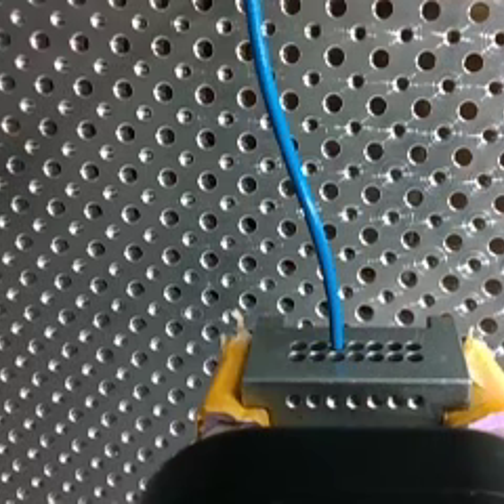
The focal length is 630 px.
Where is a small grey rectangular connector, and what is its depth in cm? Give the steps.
Location: (389, 383)
Edge pixels: (246, 371), (467, 371)
Size in the image = 467 - 246 = 221 px
Actual size: about 4.0 cm
Distance = focal length * actual size / size in the image = 630 * 4.0 / 221 = 11.4 cm
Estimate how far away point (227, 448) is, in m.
0.080
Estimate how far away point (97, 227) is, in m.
0.322
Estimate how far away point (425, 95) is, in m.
0.278
